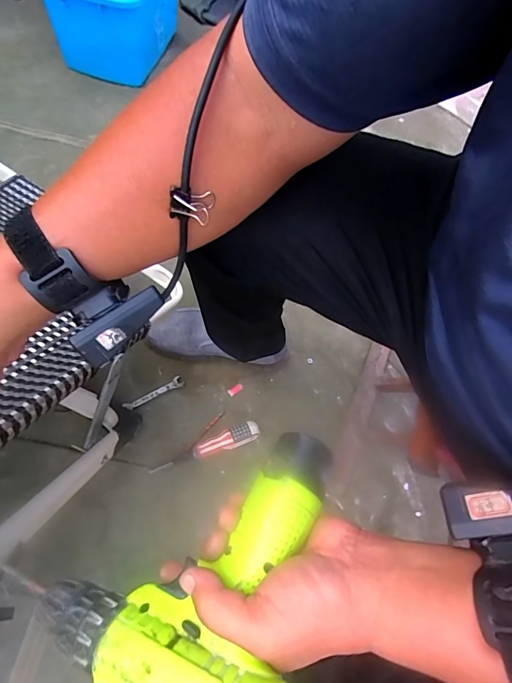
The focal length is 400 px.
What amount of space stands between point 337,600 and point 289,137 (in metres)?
0.272

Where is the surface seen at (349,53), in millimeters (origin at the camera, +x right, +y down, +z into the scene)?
(45, -137, 190)

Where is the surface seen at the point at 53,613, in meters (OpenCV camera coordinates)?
(-0.136, 0.183, 0.269)

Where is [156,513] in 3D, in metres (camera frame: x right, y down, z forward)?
(-0.153, 0.264, 0.613)

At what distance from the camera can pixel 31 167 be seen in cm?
87.6

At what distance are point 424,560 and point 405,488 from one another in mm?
507

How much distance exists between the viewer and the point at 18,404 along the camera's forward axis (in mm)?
391

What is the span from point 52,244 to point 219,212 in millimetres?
103

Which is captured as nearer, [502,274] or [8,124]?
[502,274]

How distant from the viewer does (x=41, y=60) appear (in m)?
1.043

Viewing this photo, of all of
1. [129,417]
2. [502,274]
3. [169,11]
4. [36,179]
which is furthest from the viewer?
[169,11]

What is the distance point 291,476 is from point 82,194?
0.740 feet

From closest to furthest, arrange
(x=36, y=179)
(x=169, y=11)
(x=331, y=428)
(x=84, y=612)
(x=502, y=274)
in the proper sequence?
1. (x=502, y=274)
2. (x=84, y=612)
3. (x=331, y=428)
4. (x=36, y=179)
5. (x=169, y=11)

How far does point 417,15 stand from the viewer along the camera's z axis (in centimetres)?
17.4

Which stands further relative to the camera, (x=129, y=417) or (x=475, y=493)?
(x=129, y=417)

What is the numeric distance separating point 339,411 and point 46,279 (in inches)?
24.10

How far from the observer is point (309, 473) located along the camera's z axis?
0.284 metres

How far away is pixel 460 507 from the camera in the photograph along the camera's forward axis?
0.812 ft

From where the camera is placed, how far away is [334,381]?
30.65 inches

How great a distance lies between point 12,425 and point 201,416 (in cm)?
35.9

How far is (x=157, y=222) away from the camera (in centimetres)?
24.8

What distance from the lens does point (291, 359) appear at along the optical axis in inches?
30.69

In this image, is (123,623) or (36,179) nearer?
(123,623)
